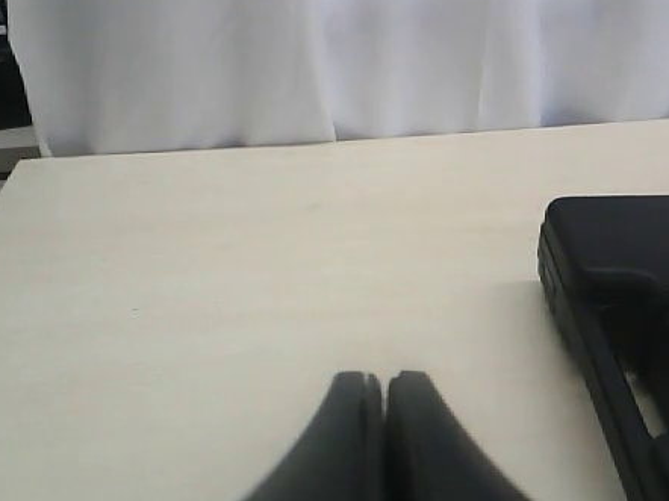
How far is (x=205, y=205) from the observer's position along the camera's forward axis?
589mm

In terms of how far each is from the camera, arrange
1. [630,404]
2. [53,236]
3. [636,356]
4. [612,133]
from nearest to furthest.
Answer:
[630,404], [636,356], [53,236], [612,133]

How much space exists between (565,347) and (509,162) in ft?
0.82

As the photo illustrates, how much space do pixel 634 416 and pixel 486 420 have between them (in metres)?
0.08

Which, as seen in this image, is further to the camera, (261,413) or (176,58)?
(176,58)

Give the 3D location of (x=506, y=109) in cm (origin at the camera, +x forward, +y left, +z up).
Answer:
(67.8, -15.8, 13.0)

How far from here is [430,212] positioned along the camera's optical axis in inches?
22.20

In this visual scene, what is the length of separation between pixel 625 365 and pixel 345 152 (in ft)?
1.12

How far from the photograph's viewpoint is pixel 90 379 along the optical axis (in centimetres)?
42.2

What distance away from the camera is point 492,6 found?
62.7 cm

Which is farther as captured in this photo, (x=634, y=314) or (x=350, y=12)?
(x=350, y=12)

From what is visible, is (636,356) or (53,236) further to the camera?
(53,236)

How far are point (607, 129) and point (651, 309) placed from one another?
356 mm

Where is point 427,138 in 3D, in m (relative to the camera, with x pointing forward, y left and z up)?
(0.682, -0.086, 0.103)

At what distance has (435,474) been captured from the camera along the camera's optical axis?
8.2cm

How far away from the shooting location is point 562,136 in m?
0.67

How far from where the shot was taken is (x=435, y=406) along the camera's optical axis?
0.10 metres

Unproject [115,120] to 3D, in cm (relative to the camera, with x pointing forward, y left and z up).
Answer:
(65.5, 18.5, 11.0)

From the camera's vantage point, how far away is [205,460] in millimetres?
364

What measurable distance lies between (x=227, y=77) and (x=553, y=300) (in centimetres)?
35.1

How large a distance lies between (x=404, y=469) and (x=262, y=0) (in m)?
0.57

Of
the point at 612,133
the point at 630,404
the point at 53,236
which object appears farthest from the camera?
the point at 612,133

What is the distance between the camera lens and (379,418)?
0.10m
